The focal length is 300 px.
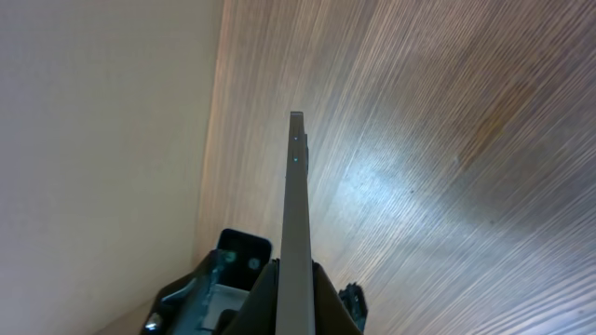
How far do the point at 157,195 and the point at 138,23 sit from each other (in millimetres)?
327

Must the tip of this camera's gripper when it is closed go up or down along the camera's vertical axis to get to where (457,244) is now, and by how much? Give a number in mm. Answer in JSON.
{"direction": "down", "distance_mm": 48}

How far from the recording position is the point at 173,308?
0.524ft

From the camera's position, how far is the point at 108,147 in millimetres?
447

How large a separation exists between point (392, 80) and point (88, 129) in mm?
397

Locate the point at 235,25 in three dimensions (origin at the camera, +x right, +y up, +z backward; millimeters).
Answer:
(-87, 206, -438)

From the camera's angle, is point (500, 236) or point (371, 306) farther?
point (371, 306)

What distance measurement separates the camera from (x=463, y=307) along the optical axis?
0.340 m

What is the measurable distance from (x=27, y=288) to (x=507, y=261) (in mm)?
685

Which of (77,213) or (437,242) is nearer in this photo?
(437,242)

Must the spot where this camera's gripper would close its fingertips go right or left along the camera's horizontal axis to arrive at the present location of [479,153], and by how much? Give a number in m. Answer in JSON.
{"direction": "right", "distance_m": 0.172}

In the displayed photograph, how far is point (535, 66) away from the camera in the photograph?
233mm

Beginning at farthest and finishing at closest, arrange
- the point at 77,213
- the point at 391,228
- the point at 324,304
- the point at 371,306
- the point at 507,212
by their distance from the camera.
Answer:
the point at 77,213, the point at 371,306, the point at 391,228, the point at 507,212, the point at 324,304

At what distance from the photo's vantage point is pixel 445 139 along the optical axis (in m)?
0.295

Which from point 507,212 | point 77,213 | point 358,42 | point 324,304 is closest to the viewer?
point 324,304

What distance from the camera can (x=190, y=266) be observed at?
2.844 ft

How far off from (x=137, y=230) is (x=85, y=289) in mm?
157

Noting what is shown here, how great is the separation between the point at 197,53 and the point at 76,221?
33.5 centimetres

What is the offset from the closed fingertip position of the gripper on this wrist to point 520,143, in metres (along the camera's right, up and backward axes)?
(0.193, 0.055, -0.161)

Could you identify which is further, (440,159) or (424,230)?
(424,230)

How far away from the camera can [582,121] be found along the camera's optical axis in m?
0.225

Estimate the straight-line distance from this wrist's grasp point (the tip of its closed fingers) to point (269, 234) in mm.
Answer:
469

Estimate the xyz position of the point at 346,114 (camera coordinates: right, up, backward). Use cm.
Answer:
(6.2, 6.2, -36.1)

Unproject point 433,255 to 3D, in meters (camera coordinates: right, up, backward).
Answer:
(0.159, -0.102, -0.345)

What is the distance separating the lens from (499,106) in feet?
0.842

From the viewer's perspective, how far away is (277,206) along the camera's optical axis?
1.671 feet

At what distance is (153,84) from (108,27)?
99 millimetres
